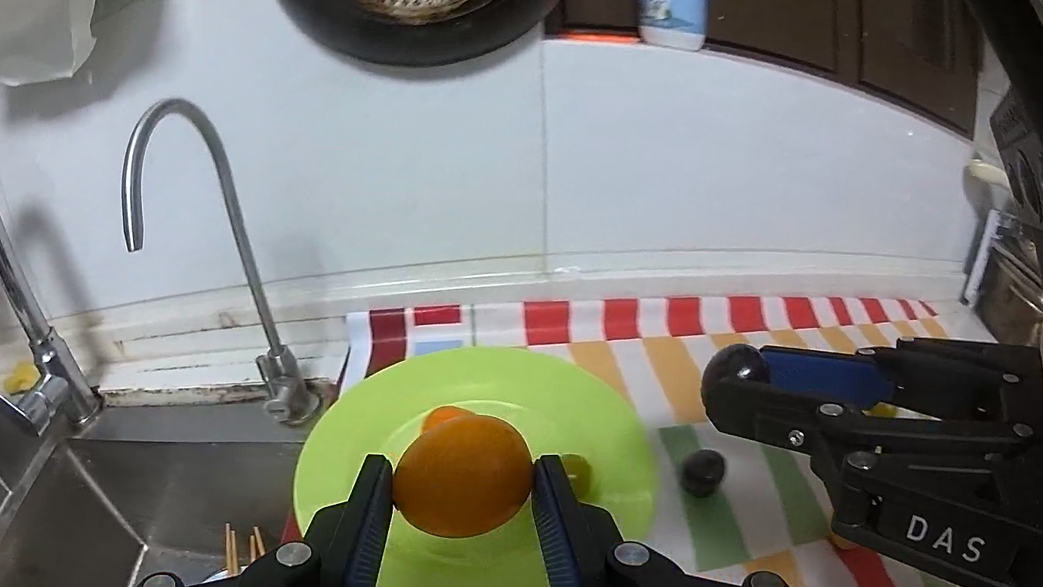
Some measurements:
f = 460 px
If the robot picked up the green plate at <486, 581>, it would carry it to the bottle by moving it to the right in the frame.
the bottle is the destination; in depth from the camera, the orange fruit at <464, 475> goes farther
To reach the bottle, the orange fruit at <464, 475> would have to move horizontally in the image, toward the right.
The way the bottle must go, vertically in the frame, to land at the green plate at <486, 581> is down.
